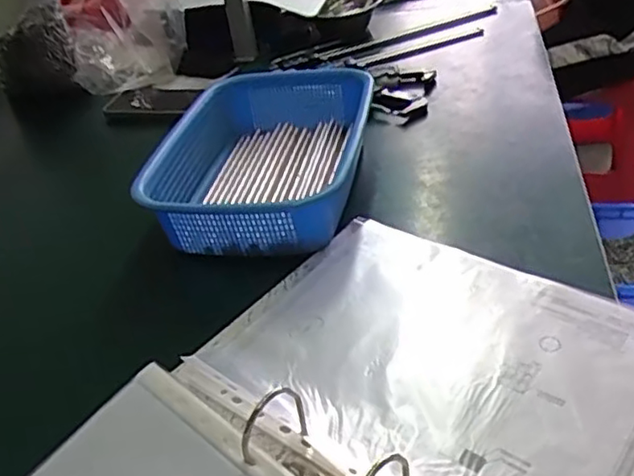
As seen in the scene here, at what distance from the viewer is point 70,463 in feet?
1.32

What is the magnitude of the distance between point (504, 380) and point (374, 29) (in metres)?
0.77

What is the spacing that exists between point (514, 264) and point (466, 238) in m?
0.06

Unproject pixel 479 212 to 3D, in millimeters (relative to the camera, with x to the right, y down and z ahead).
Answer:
(155, -24, 612)

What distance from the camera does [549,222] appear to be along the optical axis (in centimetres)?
58.3

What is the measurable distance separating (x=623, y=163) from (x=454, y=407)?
155.9 cm

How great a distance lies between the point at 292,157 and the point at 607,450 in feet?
1.54

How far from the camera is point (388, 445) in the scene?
41.7 cm

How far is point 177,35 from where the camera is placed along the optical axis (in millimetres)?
972

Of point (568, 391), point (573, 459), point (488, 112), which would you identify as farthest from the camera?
point (488, 112)

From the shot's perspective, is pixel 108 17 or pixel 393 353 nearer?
pixel 393 353

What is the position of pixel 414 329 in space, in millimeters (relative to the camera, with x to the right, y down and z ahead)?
(76, 70, 499)

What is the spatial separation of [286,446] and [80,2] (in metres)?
0.88

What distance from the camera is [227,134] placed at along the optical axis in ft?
2.41

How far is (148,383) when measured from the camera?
1.438 feet

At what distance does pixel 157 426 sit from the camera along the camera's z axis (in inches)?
16.19

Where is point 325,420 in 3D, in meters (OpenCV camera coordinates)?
(0.006, 0.124, 0.440)

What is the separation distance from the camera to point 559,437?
1.327 ft

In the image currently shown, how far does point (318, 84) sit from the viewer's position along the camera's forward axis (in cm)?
75.2

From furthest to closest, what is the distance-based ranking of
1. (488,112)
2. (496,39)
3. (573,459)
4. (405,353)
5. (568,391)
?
1. (496,39)
2. (488,112)
3. (405,353)
4. (568,391)
5. (573,459)

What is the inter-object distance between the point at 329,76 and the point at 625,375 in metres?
0.46

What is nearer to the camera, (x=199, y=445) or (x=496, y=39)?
(x=199, y=445)
